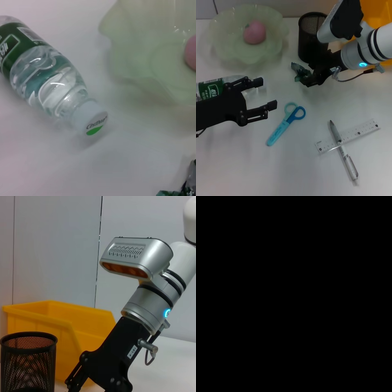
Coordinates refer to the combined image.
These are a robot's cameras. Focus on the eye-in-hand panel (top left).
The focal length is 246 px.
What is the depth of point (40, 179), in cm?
22.3
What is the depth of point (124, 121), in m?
0.267
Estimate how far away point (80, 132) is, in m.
0.223
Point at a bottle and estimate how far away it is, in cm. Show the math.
Location: (45, 78)
Endpoints: (26, 101), (64, 56)
Size in pixels = √((64 - 26)² + (101 - 56)²) = 59 px
Actual size ≈ 5.8 cm
Depth = focal length · actual size / size in pixels = 246 · 5.8 / 59 = 24.2 cm
